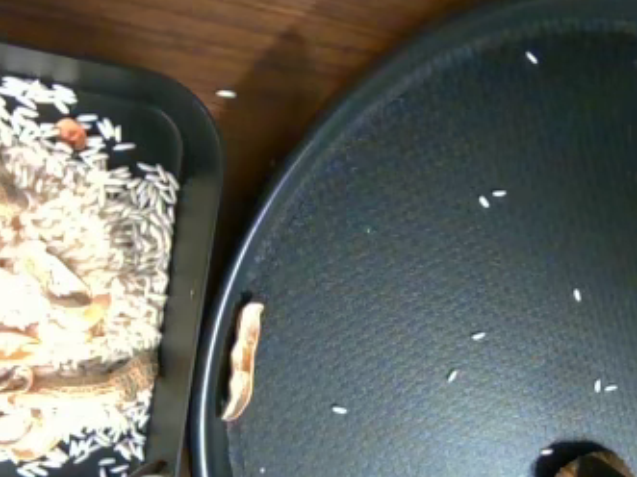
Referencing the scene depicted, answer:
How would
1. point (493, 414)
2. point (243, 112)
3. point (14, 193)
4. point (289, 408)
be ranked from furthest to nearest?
point (493, 414), point (289, 408), point (243, 112), point (14, 193)

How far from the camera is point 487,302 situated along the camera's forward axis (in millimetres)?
274

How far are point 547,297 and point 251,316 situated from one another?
0.138 metres

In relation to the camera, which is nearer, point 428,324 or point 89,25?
point 89,25

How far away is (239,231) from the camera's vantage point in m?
0.230

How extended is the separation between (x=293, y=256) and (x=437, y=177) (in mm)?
67

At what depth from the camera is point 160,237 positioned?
0.233 m

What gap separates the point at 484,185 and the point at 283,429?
13.3cm

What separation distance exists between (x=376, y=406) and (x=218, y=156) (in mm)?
135

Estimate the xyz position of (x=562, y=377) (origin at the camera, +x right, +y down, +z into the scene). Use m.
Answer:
(0.120, 0.068, 0.293)

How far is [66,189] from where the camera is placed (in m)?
0.220

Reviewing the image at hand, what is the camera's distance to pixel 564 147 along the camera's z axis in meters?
0.268

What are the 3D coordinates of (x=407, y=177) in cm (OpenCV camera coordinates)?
(3.6, -2.4, 25.2)

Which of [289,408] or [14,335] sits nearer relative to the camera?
[14,335]

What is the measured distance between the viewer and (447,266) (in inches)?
10.41

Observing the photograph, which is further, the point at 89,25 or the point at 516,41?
the point at 516,41

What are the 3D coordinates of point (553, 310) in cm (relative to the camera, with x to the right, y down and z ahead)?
(11.1, 3.4, 28.4)

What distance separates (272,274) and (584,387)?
171 millimetres

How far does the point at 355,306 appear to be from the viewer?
0.845 ft

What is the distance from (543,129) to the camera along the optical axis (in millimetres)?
263

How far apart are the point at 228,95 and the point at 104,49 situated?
1.67 inches

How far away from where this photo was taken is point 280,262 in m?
0.245

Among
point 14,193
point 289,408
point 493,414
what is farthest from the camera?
point 493,414
